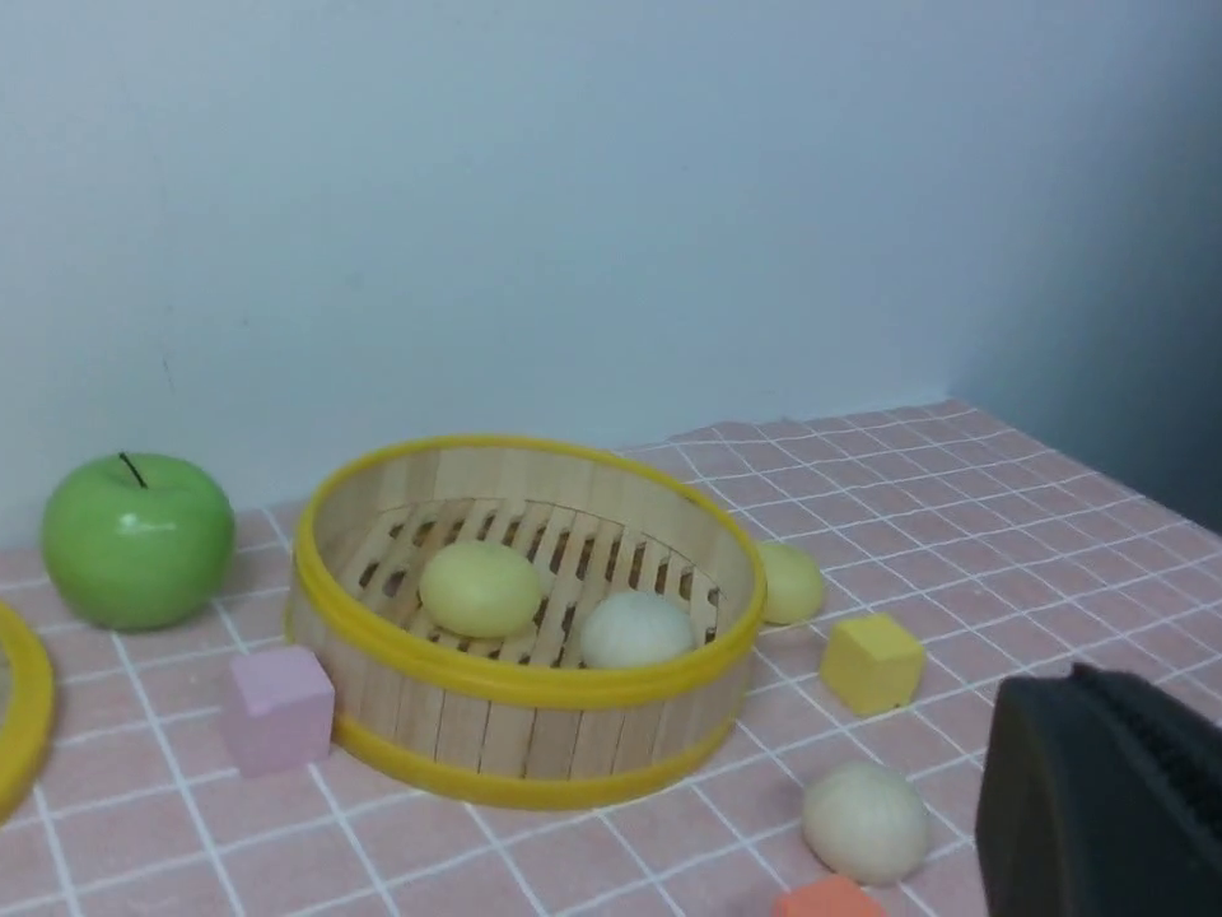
Question: Based on real dimensions, which is larger, the steamer basket @ (505,727) or the yellow bun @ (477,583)?
Answer: The steamer basket

Question: Imagine someone sliding the yellow cube @ (873,660) over to the yellow bun. Right or left, in the image?
Answer: Left

Question: From this view, does the yellow cube @ (873,660) appear narrower than 20 mm?
Answer: No

Question: Going by the photo, to move the yellow cube @ (873,660) to where the steamer basket @ (505,727) is, would you go right or left?
Answer: Left

Question: In this photo, which way must the yellow bun travel vertically to reach the steamer basket @ (505,727): up or down?
Answer: Down

